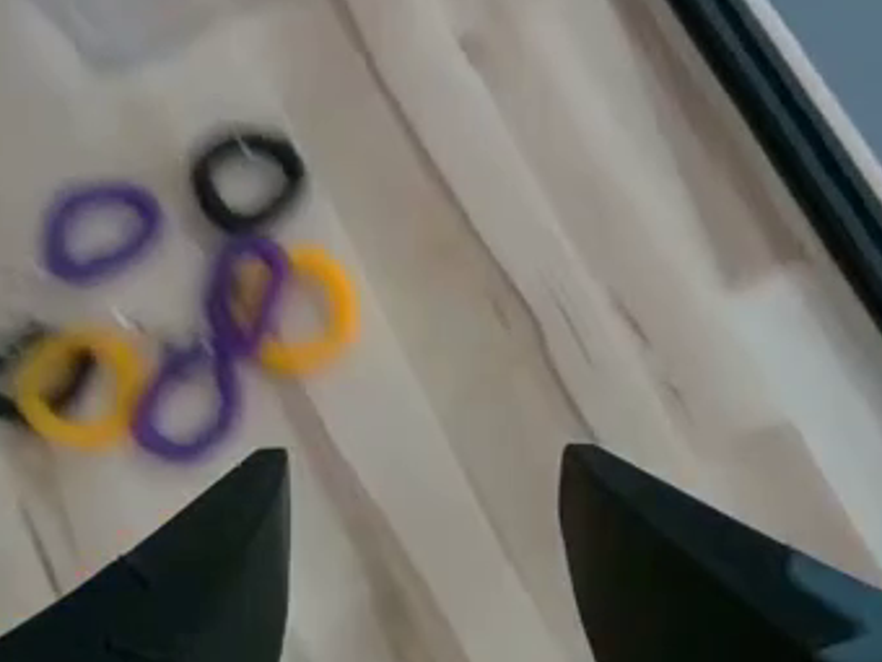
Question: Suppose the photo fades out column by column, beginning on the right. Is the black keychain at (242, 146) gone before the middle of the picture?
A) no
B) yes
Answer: A

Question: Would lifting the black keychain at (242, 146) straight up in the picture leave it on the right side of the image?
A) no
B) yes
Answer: A

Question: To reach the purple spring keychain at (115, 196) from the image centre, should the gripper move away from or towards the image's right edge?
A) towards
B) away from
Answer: B

